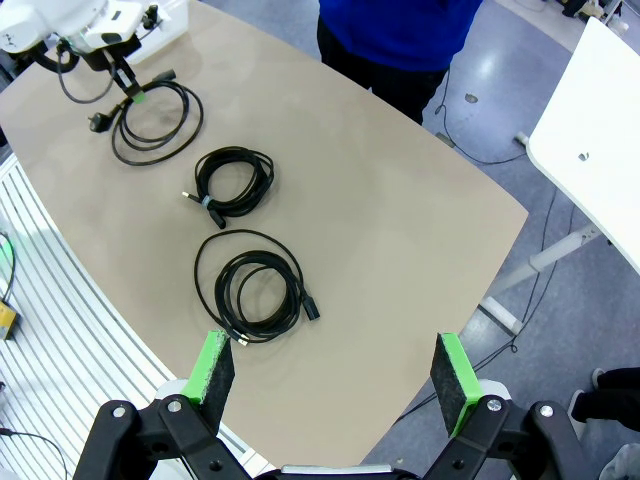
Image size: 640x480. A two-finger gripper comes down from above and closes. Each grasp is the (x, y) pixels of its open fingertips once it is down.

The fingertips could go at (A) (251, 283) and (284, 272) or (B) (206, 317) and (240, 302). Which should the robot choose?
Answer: B

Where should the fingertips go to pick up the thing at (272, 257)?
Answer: [[275, 292], [308, 280]]

